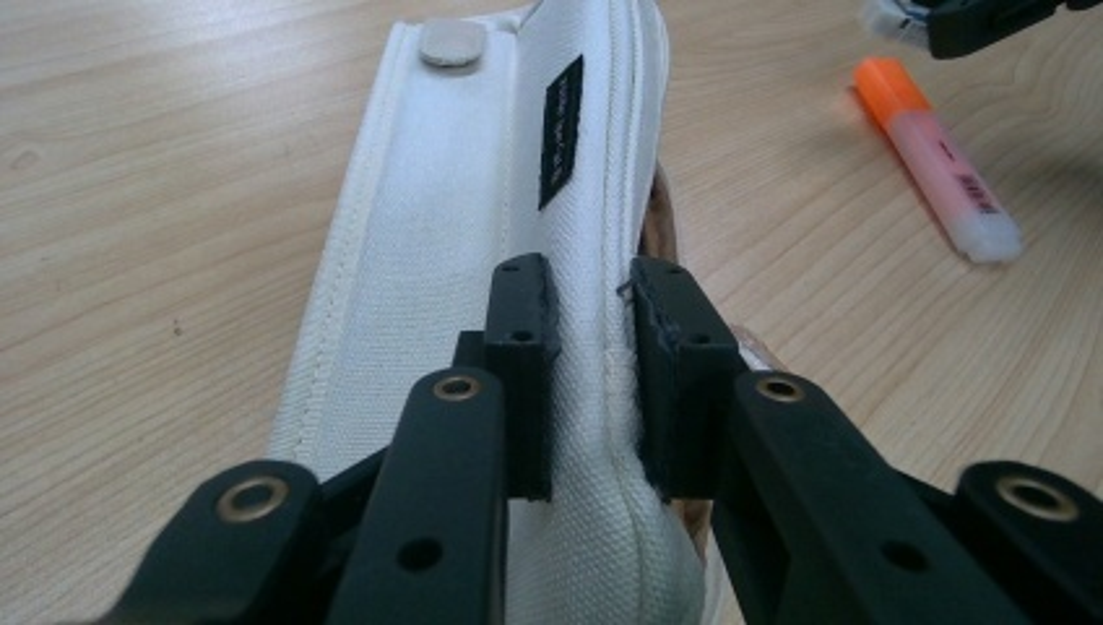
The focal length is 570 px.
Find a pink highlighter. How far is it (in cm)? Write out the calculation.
Pixel: (979, 225)
Edges: (915, 176), (955, 147)
Apparent span = √((955 − 915)² + (176 − 147)²) = 49 px
Actual span ≈ 2.2 cm
Depth = focal length × actual span ÷ apparent span = 570 × 2.2 ÷ 49 = 25.6 cm
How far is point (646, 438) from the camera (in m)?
0.094
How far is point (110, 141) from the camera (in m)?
0.202
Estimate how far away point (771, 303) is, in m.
0.214
